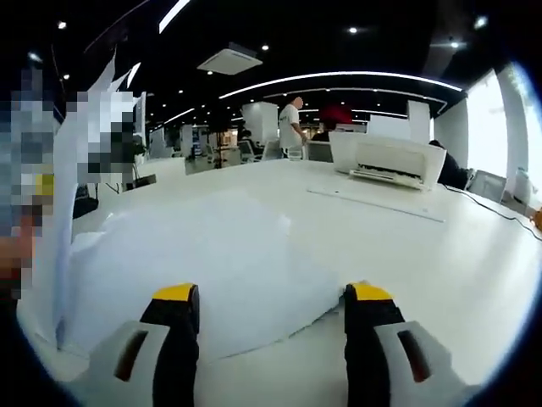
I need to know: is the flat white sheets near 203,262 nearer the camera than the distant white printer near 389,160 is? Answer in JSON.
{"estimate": true}

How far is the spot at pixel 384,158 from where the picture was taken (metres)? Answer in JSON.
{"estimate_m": 0.499}

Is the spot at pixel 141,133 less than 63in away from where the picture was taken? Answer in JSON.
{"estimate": false}

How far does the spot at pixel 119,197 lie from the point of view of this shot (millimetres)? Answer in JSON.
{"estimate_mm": 359}

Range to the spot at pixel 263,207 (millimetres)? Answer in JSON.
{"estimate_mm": 280}

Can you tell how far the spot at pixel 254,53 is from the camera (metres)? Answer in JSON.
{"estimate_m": 2.299}

